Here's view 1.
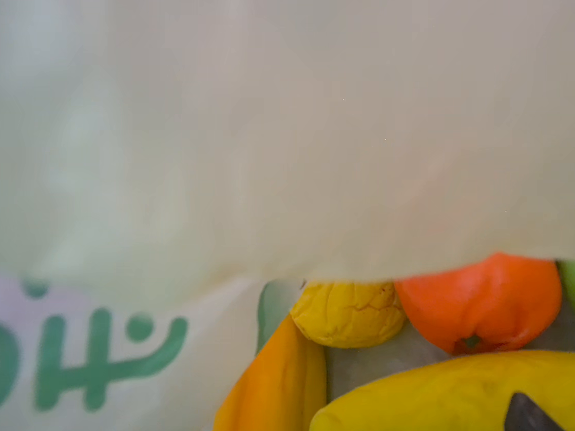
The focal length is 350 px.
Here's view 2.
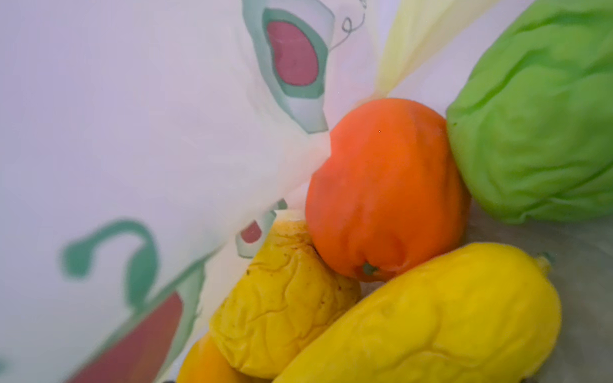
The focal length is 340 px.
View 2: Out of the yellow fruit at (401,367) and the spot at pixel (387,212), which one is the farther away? spot at pixel (387,212)
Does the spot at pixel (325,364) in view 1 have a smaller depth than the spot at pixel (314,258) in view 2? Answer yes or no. No.
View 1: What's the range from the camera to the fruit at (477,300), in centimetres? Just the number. 11.7
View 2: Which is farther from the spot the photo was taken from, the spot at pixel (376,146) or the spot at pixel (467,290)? spot at pixel (376,146)
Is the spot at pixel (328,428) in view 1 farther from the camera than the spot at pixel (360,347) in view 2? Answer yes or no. Yes.
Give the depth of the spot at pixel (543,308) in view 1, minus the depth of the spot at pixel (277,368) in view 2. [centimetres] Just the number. -2.7
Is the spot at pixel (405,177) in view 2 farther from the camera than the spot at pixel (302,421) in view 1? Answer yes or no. No.
